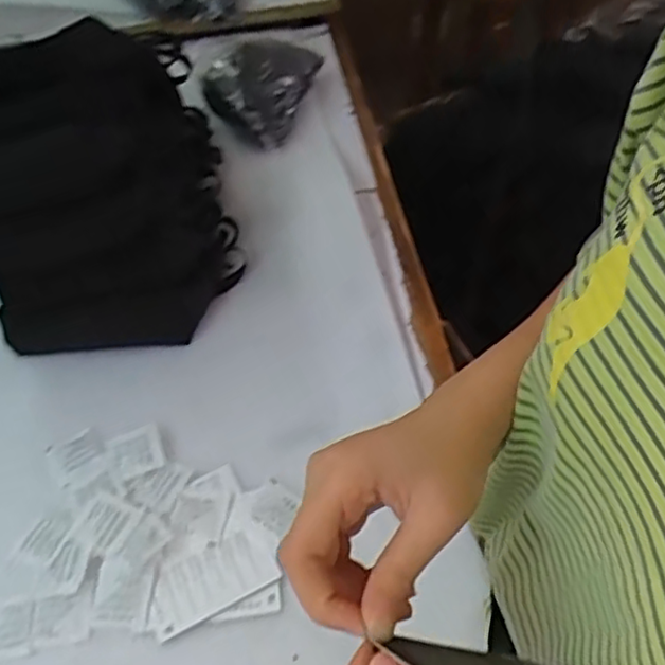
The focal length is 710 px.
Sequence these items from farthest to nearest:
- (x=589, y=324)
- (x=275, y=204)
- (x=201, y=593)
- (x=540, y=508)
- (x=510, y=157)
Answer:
(x=510, y=157) > (x=275, y=204) > (x=201, y=593) > (x=540, y=508) > (x=589, y=324)

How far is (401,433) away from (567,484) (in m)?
0.07

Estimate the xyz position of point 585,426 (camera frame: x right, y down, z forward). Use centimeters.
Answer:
(10.2, 3.8, 28.6)

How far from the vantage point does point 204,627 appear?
0.47 metres

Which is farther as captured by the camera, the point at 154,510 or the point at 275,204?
the point at 275,204

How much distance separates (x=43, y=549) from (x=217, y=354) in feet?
0.68

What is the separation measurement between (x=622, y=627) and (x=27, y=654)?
0.38m

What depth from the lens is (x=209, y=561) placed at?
0.50 meters

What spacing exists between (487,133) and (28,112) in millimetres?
715

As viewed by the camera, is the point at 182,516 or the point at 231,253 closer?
the point at 182,516

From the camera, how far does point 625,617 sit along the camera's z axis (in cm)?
26.5

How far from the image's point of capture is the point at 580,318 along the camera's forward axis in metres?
0.29

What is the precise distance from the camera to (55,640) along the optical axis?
47.0 centimetres

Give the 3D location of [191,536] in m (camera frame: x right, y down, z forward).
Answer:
(-0.100, 0.145, 0.506)

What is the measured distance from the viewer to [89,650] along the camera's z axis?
1.533 feet

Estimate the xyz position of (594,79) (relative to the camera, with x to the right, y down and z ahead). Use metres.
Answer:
(0.416, -0.401, 1.131)

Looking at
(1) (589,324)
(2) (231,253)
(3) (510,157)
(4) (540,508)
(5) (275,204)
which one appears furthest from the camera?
(3) (510,157)

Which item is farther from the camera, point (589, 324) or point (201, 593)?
point (201, 593)

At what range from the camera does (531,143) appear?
1096mm

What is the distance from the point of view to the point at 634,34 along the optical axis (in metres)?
1.17

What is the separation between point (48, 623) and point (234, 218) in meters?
0.38

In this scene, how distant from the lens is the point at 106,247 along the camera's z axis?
0.54m

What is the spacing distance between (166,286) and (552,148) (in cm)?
74.8
